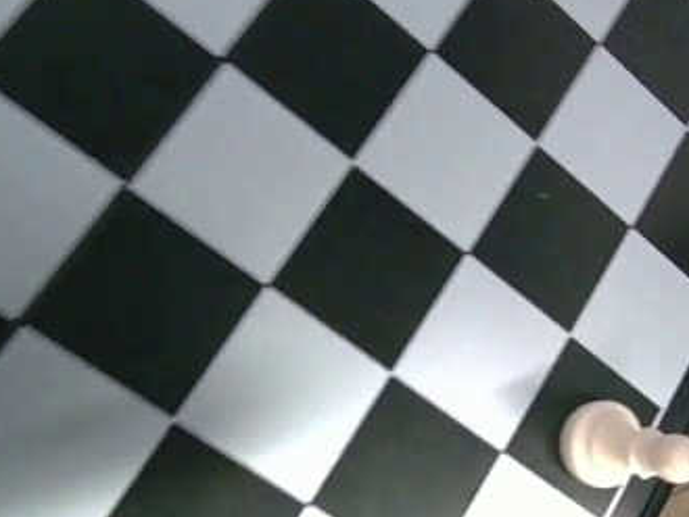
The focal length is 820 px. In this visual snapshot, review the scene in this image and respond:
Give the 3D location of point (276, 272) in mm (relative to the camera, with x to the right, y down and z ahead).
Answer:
(-13, 3, 166)

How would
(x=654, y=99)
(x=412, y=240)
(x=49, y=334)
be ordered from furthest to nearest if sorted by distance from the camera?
(x=654, y=99), (x=412, y=240), (x=49, y=334)

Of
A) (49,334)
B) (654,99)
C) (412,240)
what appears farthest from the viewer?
(654,99)

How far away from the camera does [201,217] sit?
16.3cm

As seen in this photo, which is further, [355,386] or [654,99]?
[654,99]

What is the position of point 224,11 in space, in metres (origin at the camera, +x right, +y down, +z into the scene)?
(-0.023, -0.049, 0.169)

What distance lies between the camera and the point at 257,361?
6.42 inches

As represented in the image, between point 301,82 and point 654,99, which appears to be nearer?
point 301,82

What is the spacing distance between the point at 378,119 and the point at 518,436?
0.076m

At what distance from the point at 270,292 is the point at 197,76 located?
0.044 metres

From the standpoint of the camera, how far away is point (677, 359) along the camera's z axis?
0.632 feet

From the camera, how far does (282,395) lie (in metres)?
0.164

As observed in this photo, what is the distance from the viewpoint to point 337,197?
17.2cm

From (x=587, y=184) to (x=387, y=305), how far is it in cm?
5.8

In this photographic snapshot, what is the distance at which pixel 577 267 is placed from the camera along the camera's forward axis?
18.7 centimetres

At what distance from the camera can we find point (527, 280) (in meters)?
0.182

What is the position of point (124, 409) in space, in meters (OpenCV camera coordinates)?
(-0.041, 0.028, 0.155)

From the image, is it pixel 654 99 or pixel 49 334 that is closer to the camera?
pixel 49 334

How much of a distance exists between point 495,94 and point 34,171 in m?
0.097

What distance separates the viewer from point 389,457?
0.169 metres

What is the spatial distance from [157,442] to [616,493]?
0.105 meters

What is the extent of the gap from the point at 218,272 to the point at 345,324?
2.8cm

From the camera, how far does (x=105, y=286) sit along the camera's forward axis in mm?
157
